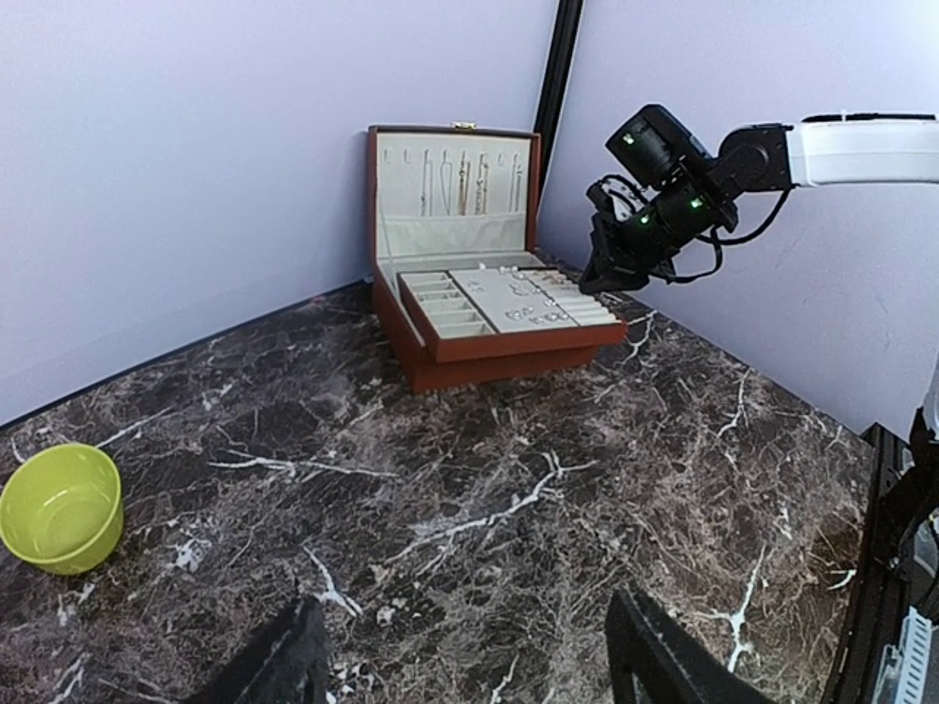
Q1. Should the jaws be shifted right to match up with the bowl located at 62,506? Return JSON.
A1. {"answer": false}

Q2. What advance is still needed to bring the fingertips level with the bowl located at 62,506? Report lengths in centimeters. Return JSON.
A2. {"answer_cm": 17.3}

